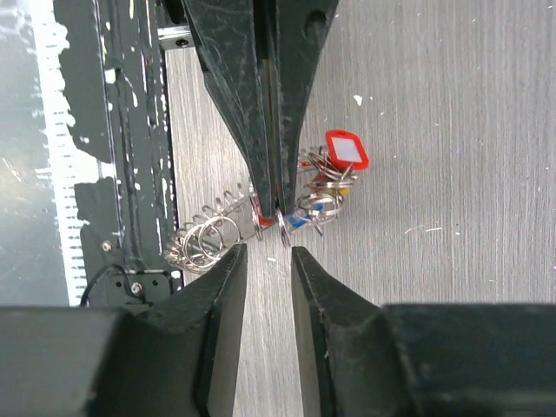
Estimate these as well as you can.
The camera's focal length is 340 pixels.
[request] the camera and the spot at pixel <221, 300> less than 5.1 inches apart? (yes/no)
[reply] yes
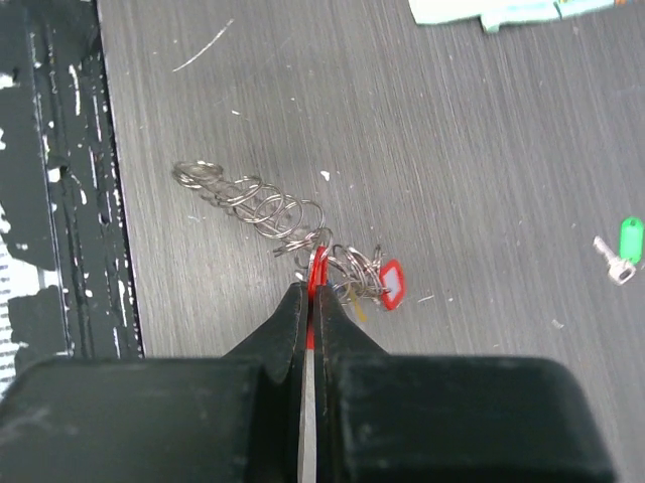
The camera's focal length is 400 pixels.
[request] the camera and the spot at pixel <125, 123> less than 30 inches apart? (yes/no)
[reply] yes
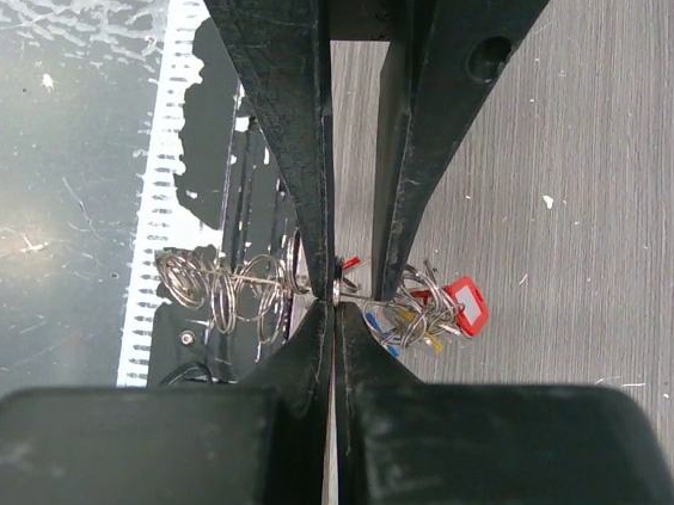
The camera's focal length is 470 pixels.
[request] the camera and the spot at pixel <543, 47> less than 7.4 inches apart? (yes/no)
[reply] no
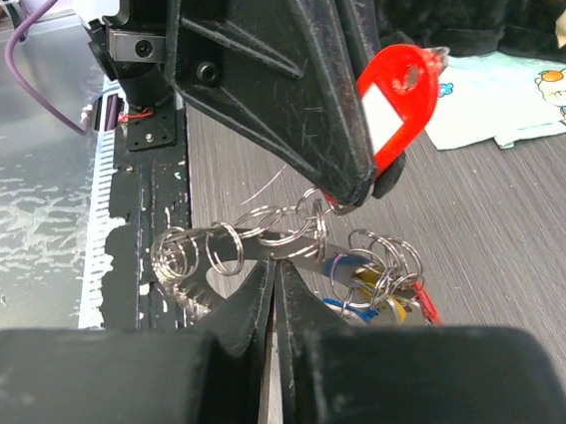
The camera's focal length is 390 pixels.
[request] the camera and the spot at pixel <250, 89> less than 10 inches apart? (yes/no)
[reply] yes
